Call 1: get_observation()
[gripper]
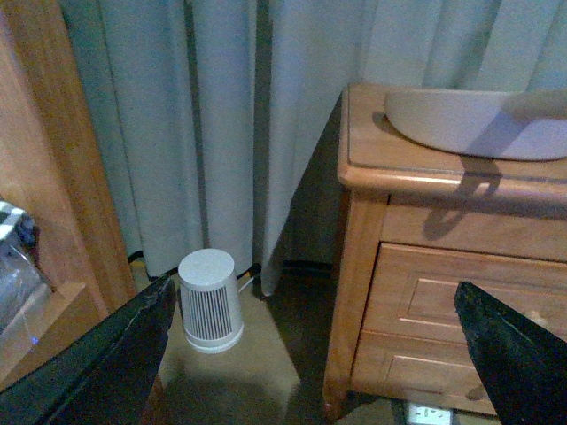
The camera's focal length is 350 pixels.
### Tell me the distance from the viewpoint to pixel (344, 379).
roughly 0.548 metres

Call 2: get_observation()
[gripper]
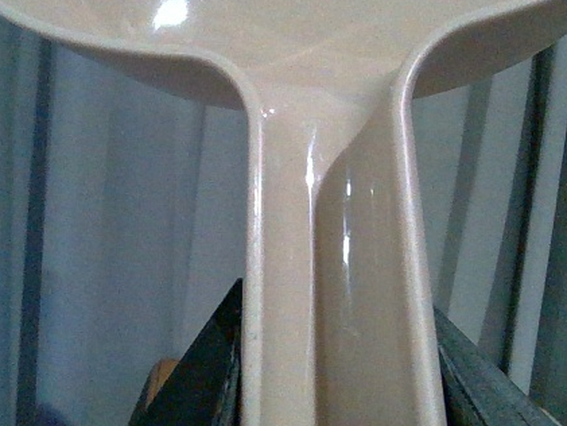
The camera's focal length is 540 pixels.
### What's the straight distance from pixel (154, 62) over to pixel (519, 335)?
roughly 0.806 metres

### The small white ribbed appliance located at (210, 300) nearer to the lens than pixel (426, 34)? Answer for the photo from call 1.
no

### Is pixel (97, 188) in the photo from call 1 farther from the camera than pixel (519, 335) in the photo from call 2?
no

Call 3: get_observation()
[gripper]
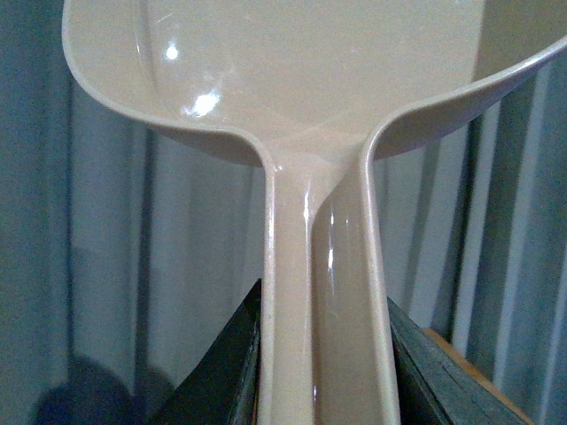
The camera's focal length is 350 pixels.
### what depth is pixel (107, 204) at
roughly 0.604 metres

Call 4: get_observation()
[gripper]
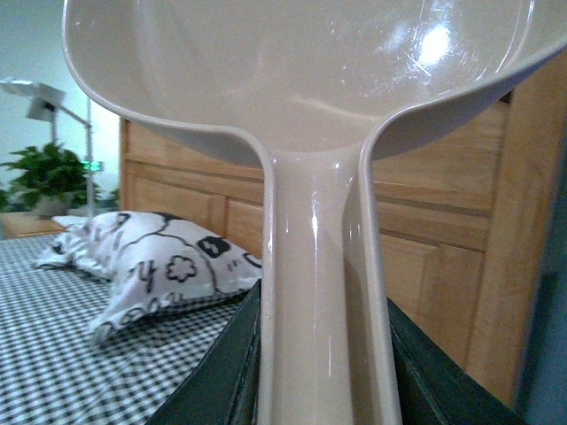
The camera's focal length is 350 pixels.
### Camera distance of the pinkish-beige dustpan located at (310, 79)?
roughly 0.177 metres

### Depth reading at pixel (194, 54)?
roughly 0.193 metres

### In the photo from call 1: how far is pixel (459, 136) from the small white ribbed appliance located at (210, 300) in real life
roughly 0.551 metres

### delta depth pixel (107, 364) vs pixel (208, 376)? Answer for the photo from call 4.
roughly 0.497 metres

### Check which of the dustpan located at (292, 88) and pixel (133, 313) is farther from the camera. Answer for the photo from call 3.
pixel (133, 313)

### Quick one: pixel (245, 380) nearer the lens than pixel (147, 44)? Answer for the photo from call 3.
yes

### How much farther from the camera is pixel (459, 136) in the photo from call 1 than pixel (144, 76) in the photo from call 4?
0.185 metres

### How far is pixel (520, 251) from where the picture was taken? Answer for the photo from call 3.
roughly 0.741 metres

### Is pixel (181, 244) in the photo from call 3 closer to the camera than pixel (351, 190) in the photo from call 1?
no

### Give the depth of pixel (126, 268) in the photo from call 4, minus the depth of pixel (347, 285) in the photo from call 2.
0.591 metres

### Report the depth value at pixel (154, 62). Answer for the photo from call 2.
roughly 0.105 metres

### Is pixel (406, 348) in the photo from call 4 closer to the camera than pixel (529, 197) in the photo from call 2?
yes

